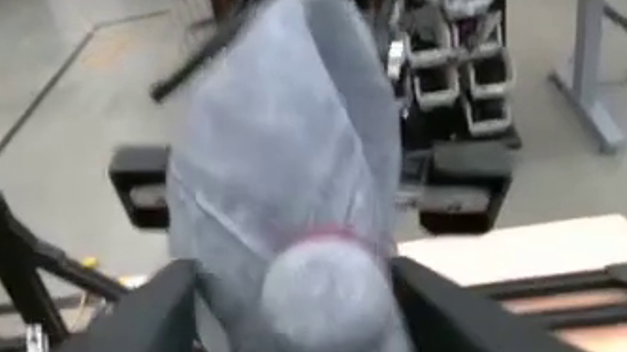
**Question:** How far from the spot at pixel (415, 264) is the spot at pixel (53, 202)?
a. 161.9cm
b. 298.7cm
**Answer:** b

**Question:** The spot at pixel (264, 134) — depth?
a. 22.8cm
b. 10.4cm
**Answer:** b

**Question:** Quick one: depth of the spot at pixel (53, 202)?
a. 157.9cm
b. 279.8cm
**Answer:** b

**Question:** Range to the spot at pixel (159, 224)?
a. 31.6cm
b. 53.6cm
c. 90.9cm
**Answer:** a

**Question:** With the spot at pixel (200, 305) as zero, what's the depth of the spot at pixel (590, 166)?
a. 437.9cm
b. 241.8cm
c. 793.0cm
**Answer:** b

